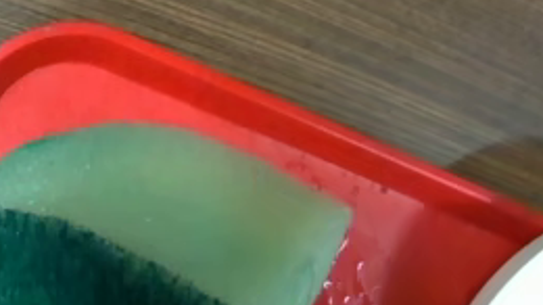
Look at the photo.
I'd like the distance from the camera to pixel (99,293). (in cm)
6.1 cm
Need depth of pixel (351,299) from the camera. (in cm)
31.4 cm
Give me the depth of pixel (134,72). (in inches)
10.3 in
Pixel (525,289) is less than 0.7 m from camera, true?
yep
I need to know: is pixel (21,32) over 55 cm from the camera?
nope
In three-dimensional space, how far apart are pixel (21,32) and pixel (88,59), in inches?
1.1 in
